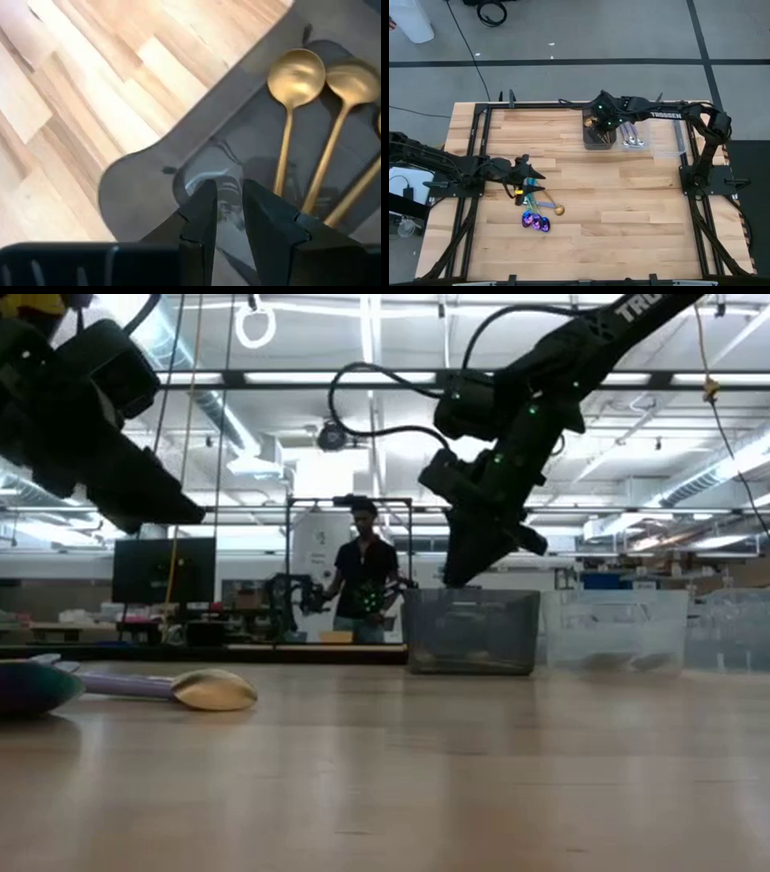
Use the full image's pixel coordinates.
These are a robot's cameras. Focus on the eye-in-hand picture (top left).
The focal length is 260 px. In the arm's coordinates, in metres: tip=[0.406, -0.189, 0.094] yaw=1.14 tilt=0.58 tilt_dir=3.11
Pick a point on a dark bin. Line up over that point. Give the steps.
Dark bin: at (139, 183)
Going straight down, the gripper lands at: (251, 188)
Error right in the image ~ -0.093 m
Error up in the image ~ 0.004 m
Image right, in the arm's axes = (cos(yaw), sin(yaw)) = (cos(1.14), sin(1.14)) = (0.418, 0.909)
Image up, in the arm's axes = (-sin(yaw), cos(yaw)) = (-0.909, 0.418)
Move = error right * image right + error up * image up = -0.093 * (0.418, 0.909) + 0.004 * (-0.909, 0.418) = (-0.043, -0.083) m
Goal = tip + move = (0.406, -0.189) + (-0.043, -0.083) = (0.363, -0.272) m
Length of the move = sqrt((-0.043)**2 + (-0.083)**2) = 0.093 m
Lined up already (within 0.02 m)? 0.093 >= 0.02, so no
